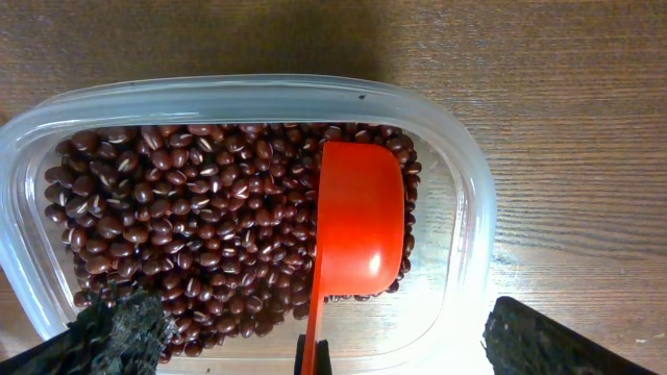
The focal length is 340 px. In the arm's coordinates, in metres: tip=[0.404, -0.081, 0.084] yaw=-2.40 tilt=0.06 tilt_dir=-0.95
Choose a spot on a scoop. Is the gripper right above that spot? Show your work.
Scoop: at (360, 201)
Spot straight below the gripper: (330, 274)
Error right in the picture ≈ 0.009 m
Error up in the picture ≈ 0.023 m
Picture right, in the arm's axes = (cos(yaw), sin(yaw)) = (cos(-2.40), sin(-2.40)) = (-0.737, -0.675)
Picture up, in the arm's axes = (-sin(yaw), cos(yaw)) = (0.675, -0.737)
Move = error right · picture right + error up · picture up = 0.009 · (-0.737, -0.675) + 0.023 · (0.675, -0.737) = (0.009, -0.023) m
Target = tip + move = (0.404, -0.081) + (0.009, -0.023) = (0.413, -0.104) m
Length of the move = √(0.009² + (-0.023)²) = 0.025 m
Lined up (within 0.02 m)? 0.025 ≥ 0.02, so no
